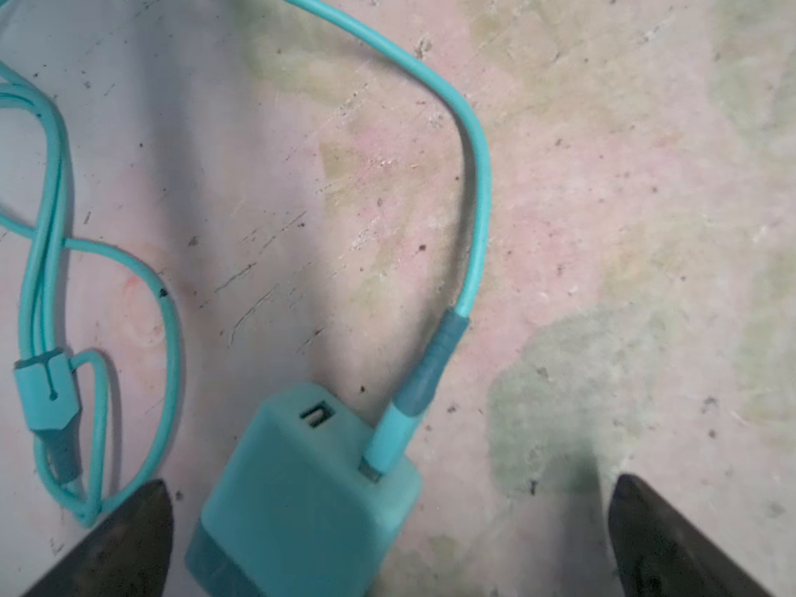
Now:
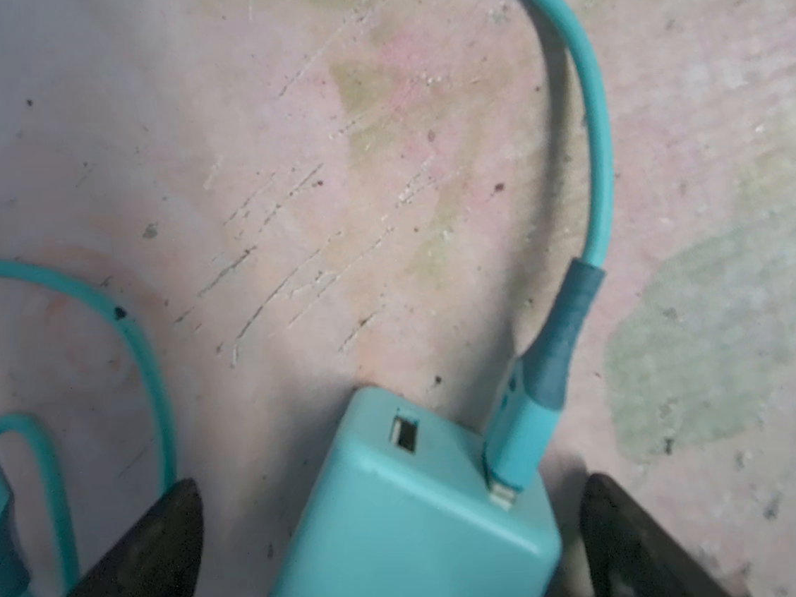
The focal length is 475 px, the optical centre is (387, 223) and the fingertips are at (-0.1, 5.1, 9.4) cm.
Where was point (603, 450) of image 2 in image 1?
[479, 478]
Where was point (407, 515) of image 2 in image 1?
[298, 471]
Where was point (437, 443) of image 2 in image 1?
[338, 429]
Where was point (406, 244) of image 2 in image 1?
[353, 279]
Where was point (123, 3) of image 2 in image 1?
[203, 88]
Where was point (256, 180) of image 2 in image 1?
[263, 216]
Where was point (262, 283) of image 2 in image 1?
[255, 290]
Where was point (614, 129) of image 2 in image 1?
[510, 216]
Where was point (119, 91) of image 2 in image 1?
[192, 144]
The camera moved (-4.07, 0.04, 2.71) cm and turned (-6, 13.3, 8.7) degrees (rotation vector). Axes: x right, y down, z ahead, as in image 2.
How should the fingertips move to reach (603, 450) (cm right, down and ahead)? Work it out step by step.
In image 1: (479, 478)
Lens distortion: small
With the camera's turn undone = (479, 478) rotated by (6, -13.3, -8.7) degrees = (397, 404)
Disparity in x = 397 - 603 = -206 px
Pixels from centre = 397 - 387 = 10 px
Depth = (focal length * move right - pixels from centre * move ahead) / disparity = (475 * (-4.07) - 10 * 2.71) / (-206) = (-1933.25 - 27.1) / (-206) = -1960.35 / (-206) = 9.5 cm
Right of the camera ≈ 4.4 cm
Down from the camera ≈ 4.2 cm
Offset = (right, down, depth) - fingertips = (4.4, 4.2, 9.5) - (-0.1, 5.1, 9.4) = (4.5, -0.9, 0.1) cm
Between the fingers? maybe
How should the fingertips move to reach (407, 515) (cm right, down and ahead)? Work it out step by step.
In image 1: (298, 471)
Lens distortion: small
With the camera's turn undone = (298, 471) rotated by (6, -13.3, -8.7) degrees = (221, 443)
Disparity in x = 221 - 407 = -186 px
Pixels from centre = 221 - 387 = -166 px
Depth = (focal length * move right - pixels from centre * move ahead) / disparity = (475 * (-4.07) - (-166) * 2.71) / (-186) = (-1933.25 - (-449.86)) / (-186) = -1483.39 / (-186) = 8.0 cm
Right of the camera ≈ 0.4 cm
Down from the camera ≈ 4.6 cm
Offset = (right, down, depth) - fingertips = (0.4, 4.6, 8.0) - (-0.1, 5.1, 9.4) = (0.5, -0.5, -1.4) cm
Between the fingers? maybe
